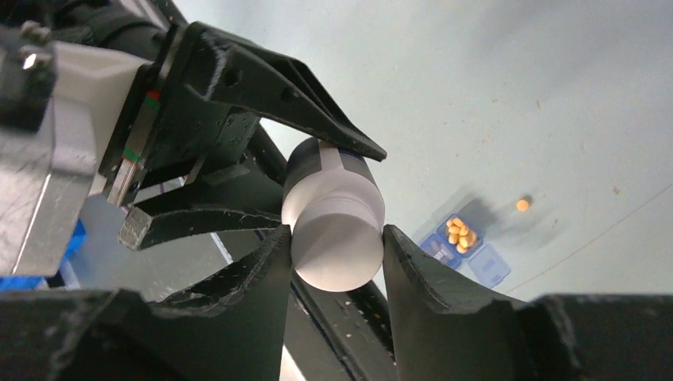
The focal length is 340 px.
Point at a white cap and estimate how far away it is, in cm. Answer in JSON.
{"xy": [337, 240], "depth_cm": 13.6}
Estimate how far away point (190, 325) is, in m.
0.046
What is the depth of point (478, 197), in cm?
33.9
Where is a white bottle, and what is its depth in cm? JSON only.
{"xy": [332, 200], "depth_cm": 14.0}
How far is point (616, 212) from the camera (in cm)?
29.1
